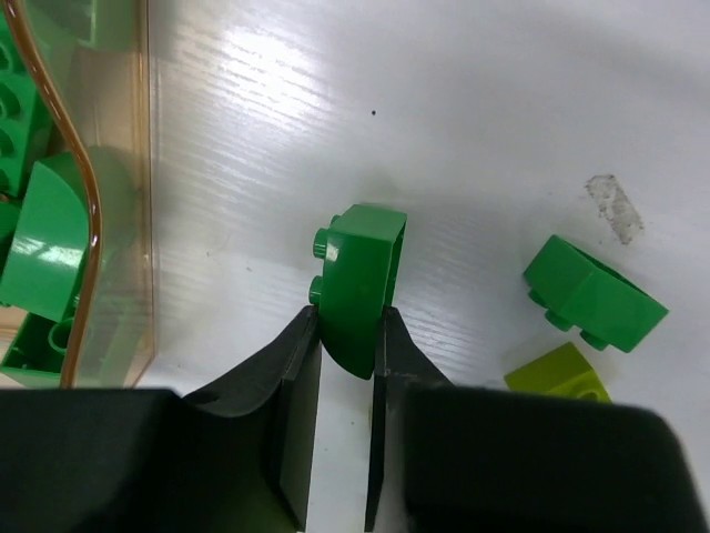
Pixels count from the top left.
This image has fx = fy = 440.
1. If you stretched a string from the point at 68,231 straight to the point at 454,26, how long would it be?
5.1 inches.
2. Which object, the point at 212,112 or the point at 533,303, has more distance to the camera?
The point at 533,303.
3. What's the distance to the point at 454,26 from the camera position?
5.2 inches.
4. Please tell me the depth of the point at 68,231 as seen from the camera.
4.8 inches.
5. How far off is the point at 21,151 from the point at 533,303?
7.1 inches.
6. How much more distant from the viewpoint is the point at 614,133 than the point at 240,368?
2.1 inches.
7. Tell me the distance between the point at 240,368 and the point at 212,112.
3.6 inches.
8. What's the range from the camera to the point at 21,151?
5.0 inches.
